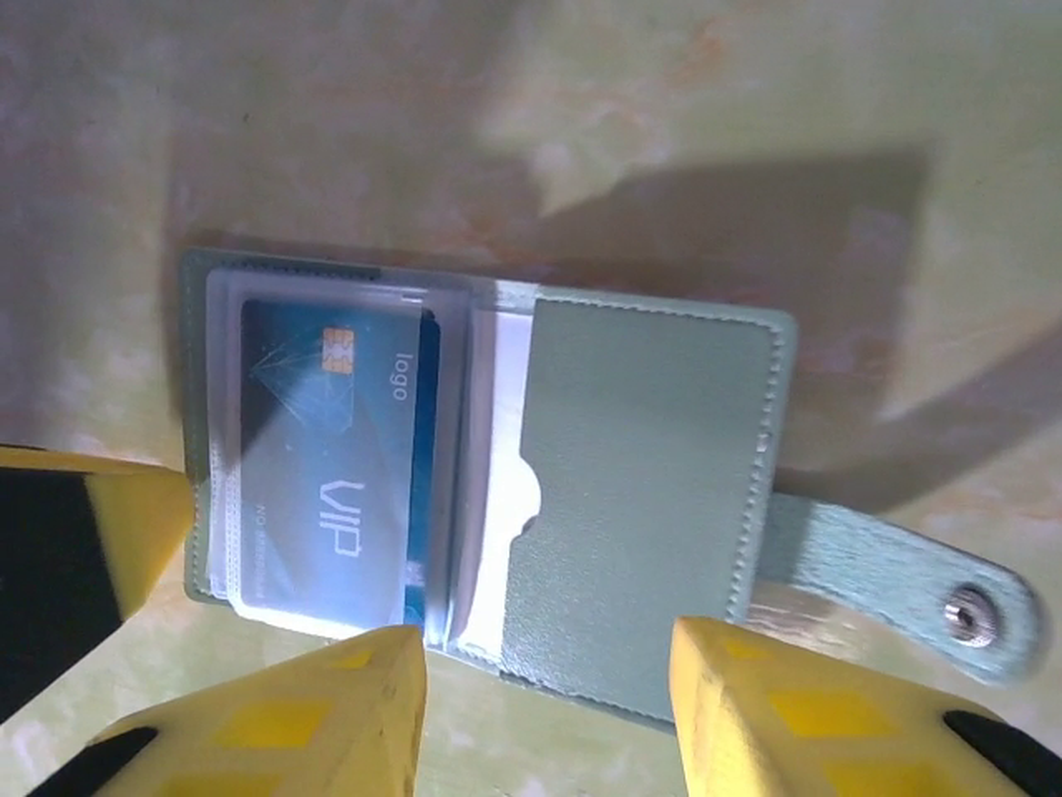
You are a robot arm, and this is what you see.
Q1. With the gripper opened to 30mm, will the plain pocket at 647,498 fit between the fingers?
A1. No.

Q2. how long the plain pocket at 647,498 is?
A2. Approx. 10.5cm.

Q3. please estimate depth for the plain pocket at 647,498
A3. Approx. 15.4cm.

